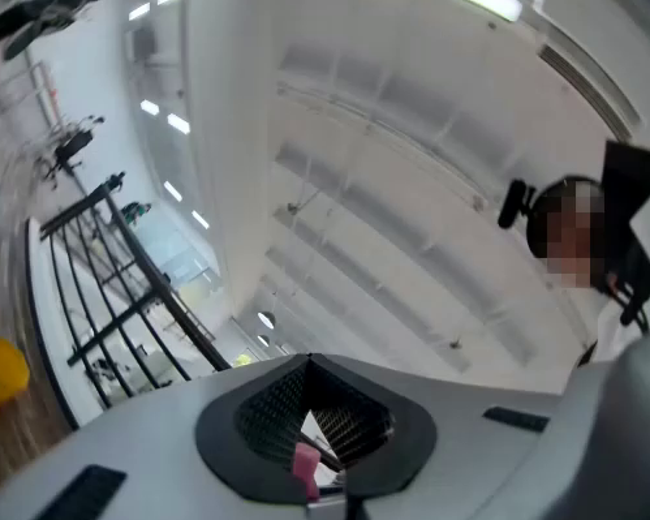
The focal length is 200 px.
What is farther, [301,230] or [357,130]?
[301,230]

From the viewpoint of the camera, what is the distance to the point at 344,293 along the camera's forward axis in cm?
426.0

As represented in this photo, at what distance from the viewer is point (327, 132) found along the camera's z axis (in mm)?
2414

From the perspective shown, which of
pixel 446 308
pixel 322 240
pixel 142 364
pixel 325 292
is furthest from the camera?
pixel 325 292

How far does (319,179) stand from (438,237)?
76.92 inches

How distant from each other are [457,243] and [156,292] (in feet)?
10.382

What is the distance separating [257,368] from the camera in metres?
0.086

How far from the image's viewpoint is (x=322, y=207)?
3.329m

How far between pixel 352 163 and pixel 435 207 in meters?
1.236

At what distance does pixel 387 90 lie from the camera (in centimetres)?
157.7

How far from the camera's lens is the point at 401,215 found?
2628 mm

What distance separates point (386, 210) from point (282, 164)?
1.963m

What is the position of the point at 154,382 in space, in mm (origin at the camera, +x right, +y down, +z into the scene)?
(-953, 705, 773)

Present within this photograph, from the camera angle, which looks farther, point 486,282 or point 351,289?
point 351,289

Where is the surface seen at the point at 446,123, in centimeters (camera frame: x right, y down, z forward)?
(115.3, -126.8, 149.2)

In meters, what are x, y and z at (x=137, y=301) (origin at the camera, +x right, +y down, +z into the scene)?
(-1.215, 0.275, 0.950)

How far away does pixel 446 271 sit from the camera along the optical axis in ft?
8.813

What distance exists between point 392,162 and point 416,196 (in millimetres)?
511

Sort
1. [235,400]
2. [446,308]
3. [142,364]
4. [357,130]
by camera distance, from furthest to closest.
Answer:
[446,308]
[357,130]
[142,364]
[235,400]

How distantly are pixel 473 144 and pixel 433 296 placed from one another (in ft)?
7.648

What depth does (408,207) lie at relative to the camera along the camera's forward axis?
250.2 centimetres

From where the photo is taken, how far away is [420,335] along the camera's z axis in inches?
139.62

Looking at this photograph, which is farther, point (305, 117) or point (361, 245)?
point (361, 245)
